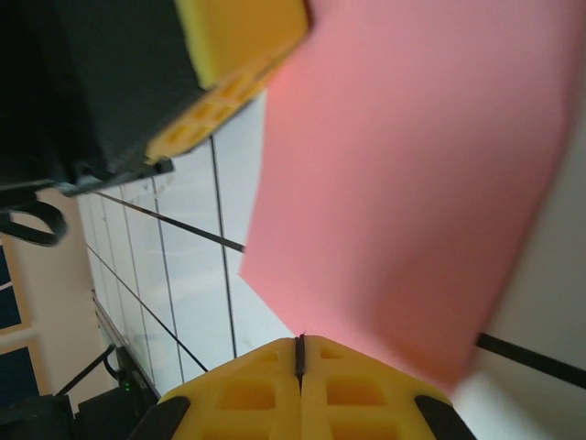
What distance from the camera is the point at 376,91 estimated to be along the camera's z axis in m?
0.10

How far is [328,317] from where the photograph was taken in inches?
5.09

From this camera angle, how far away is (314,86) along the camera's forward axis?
0.11 meters

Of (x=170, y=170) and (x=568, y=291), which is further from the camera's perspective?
(x=170, y=170)

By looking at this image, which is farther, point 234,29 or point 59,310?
point 59,310

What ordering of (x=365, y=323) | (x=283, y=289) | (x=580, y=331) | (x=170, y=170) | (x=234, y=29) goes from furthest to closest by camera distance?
(x=170, y=170)
(x=283, y=289)
(x=365, y=323)
(x=234, y=29)
(x=580, y=331)

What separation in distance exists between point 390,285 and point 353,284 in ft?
0.05

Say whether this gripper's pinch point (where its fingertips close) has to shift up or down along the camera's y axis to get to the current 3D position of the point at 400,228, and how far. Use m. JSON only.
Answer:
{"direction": "up", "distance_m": 0.033}

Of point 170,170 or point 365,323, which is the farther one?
point 170,170

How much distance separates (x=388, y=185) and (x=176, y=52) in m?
0.06

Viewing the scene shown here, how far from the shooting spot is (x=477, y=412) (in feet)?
0.29

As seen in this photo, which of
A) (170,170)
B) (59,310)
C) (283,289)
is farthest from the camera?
(59,310)

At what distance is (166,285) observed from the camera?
11.00 inches

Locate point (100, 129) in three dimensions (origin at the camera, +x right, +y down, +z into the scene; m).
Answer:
(-0.051, -0.025, 0.096)

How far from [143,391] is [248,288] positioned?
0.32m

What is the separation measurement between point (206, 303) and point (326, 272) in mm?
119

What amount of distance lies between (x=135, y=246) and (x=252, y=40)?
0.28 meters

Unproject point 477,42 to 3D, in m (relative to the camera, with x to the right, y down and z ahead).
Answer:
(0.038, -0.037, 0.074)

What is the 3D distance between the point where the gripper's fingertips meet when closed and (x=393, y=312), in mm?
31

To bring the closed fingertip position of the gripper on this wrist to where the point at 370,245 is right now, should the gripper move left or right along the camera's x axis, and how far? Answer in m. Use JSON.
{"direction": "right", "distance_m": 0.021}

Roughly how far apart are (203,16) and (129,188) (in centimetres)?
25.3

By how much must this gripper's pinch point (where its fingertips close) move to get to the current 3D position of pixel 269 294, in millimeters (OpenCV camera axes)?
(-12, -4, 65)

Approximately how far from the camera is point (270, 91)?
130 mm

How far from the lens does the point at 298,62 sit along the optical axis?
11.6 centimetres

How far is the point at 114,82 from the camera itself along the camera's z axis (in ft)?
0.30

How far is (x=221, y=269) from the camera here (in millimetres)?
193

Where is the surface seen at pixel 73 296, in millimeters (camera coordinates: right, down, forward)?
(-394, 131, 645)
